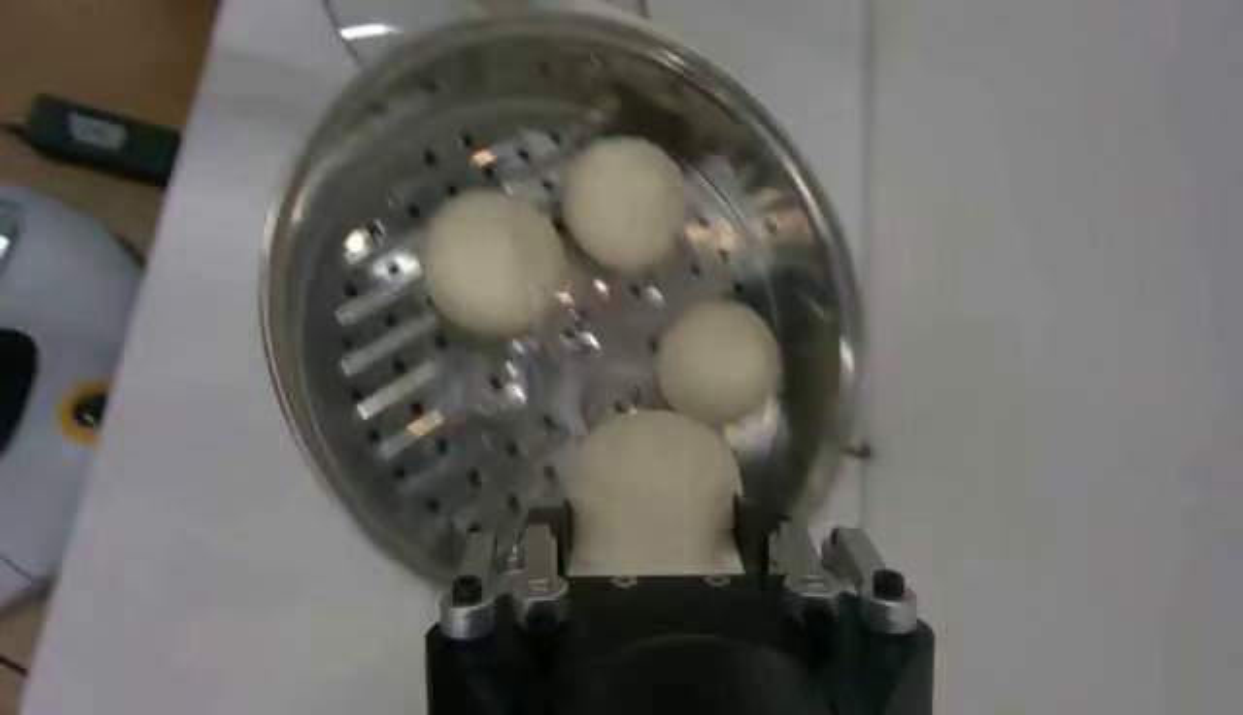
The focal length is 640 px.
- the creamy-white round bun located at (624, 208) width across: 6.7 centimetres.
